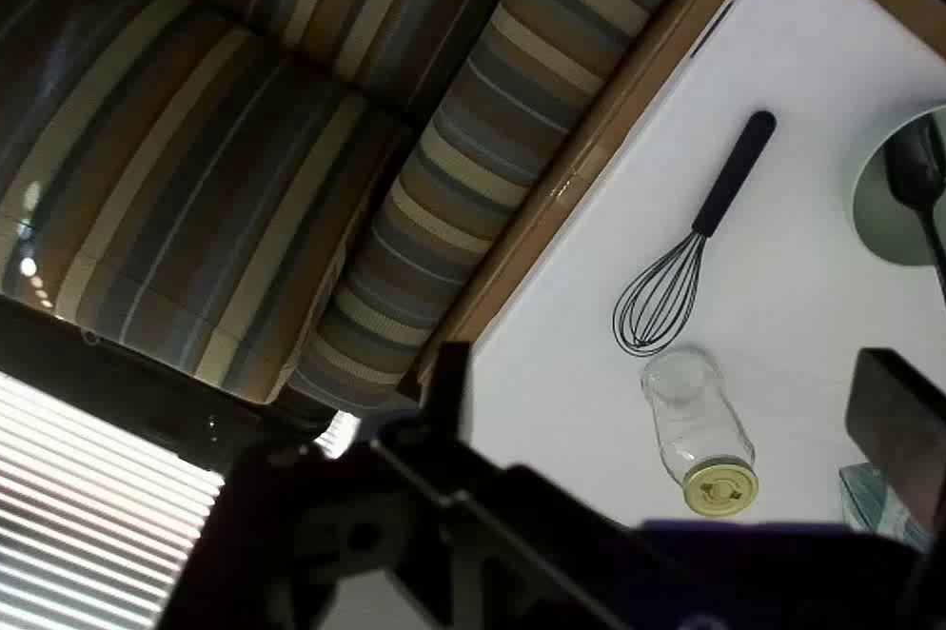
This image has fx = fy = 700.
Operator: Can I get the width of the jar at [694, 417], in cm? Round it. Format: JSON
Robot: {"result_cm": 8}
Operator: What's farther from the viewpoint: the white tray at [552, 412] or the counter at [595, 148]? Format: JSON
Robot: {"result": "white tray"}
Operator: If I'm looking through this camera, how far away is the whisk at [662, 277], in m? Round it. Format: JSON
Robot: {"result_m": 0.72}
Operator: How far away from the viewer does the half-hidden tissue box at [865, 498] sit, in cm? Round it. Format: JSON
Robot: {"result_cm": 82}
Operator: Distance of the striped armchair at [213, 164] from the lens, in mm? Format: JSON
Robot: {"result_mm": 707}
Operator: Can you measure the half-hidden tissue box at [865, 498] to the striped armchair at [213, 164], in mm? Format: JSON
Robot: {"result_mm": 814}
